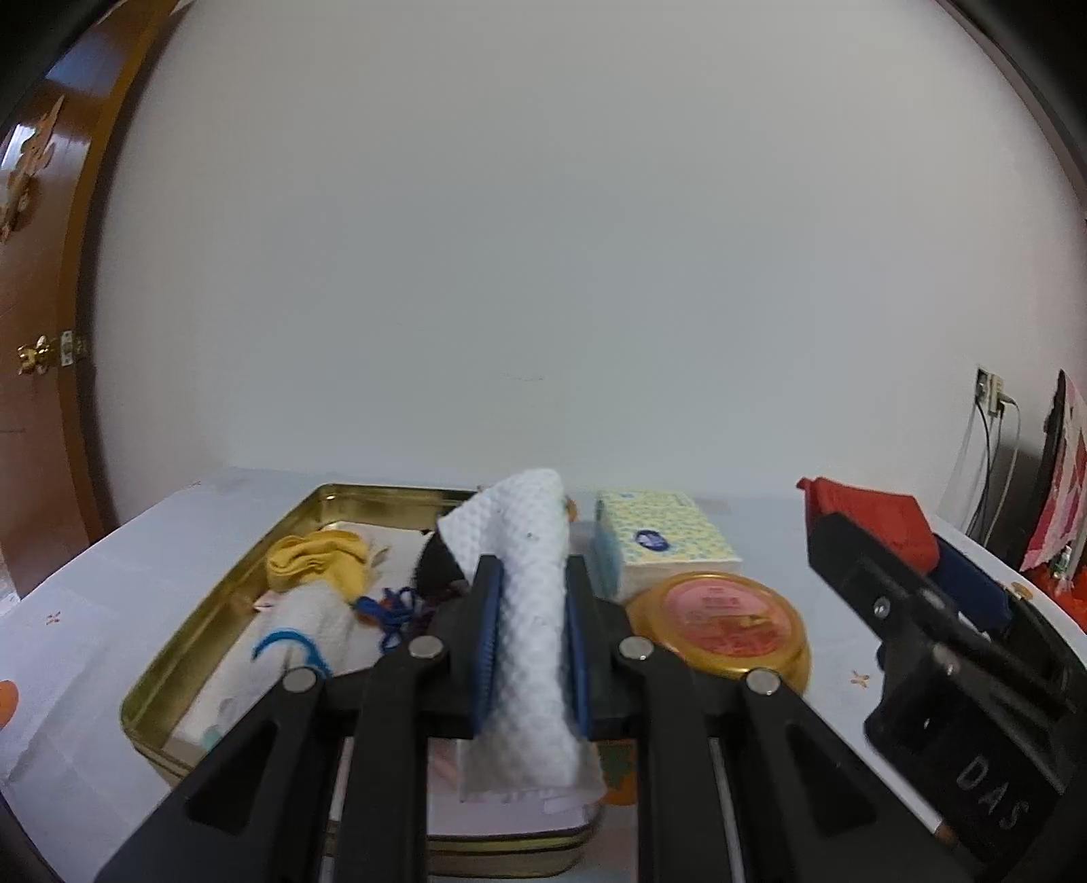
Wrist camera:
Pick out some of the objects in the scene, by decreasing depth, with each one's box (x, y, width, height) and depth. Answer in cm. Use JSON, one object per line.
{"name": "yellow patterned tissue box", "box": [594, 490, 147, 112], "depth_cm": 28.5}
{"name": "yellow cloth", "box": [266, 530, 106, 75], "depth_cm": 23.2}
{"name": "blue cord", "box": [353, 588, 64, 66], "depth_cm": 22.8}
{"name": "round gold tin", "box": [627, 572, 184, 121], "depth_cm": 19.2}
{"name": "blue cord", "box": [251, 629, 82, 49], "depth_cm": 16.4}

